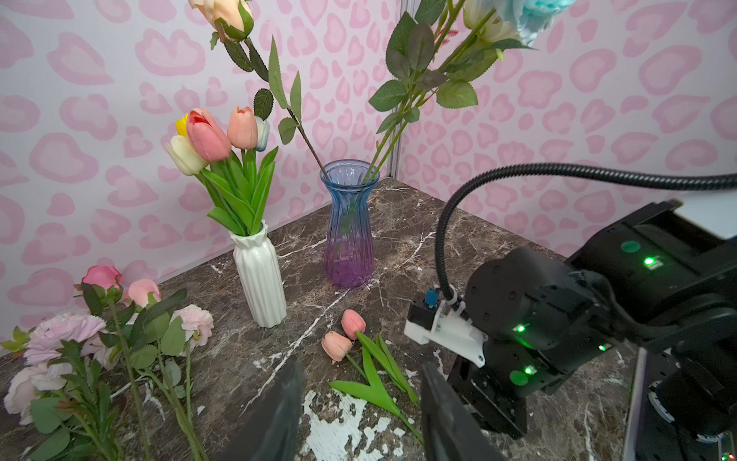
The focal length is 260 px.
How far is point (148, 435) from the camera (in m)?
0.33
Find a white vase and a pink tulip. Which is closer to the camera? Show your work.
White vase: at (254, 253), depth ≈ 36.7 cm
Pink tulip: at (208, 138), depth ≈ 24.8 cm
Depths: 24.8 < 36.7
Closer: pink tulip
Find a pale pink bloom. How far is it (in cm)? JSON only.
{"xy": [70, 327], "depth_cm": 32.7}
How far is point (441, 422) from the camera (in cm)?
7.2
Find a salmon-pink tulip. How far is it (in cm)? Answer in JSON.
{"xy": [242, 127], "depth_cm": 29.1}
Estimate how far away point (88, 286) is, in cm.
38.4
